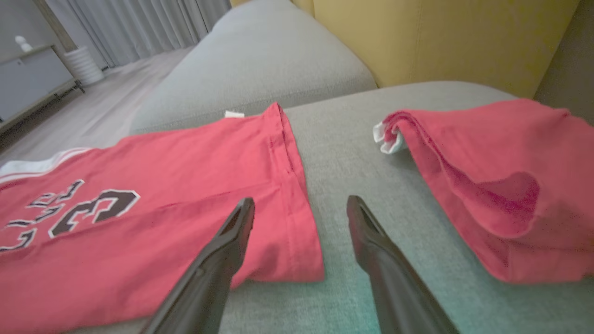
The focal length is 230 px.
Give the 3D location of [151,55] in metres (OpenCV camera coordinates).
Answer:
(-1.992, -1.785, 3.065)

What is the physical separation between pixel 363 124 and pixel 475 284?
0.17 metres

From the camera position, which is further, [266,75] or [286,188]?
[266,75]

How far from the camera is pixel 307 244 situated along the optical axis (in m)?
0.13

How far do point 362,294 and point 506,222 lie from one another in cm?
7.4

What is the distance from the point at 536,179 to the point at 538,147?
6.1 centimetres

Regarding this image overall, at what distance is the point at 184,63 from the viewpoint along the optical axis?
68.0 cm

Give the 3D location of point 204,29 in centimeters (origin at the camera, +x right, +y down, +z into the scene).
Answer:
(-121.8, -204.3, 294.6)

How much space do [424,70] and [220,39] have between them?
732 mm

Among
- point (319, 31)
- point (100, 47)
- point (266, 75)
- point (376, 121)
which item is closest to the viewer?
point (376, 121)

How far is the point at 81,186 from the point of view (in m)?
0.23

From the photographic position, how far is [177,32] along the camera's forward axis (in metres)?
2.91

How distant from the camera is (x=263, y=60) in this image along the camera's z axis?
1.733ft

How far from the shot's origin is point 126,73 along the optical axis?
8.456ft

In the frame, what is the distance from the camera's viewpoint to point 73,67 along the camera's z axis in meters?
2.28

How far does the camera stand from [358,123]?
241 mm

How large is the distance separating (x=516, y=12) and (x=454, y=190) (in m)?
0.43

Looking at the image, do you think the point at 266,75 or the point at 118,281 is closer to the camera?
the point at 118,281

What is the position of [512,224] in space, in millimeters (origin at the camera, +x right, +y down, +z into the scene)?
(93, 17, 96)

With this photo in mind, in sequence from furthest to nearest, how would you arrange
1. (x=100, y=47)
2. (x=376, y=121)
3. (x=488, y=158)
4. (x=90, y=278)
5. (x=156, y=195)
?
(x=100, y=47), (x=376, y=121), (x=156, y=195), (x=90, y=278), (x=488, y=158)

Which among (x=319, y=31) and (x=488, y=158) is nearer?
(x=488, y=158)

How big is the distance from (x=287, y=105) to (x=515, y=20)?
39.2 cm

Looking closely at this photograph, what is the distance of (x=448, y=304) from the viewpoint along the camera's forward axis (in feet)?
0.36
